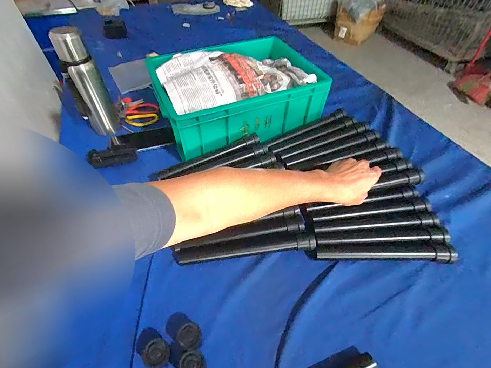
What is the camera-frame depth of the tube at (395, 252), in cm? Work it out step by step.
Opposite edges: (316, 249), (457, 252)
Real size across the view ~ 25.8 cm
Apparent size = sqrt((457 - 316)**2 + (252 - 249)**2) = 141 px
Focal length ~ 260 px
Depth = focal length * real size / apparent size = 260 * 25.8 / 141 = 47.6 cm
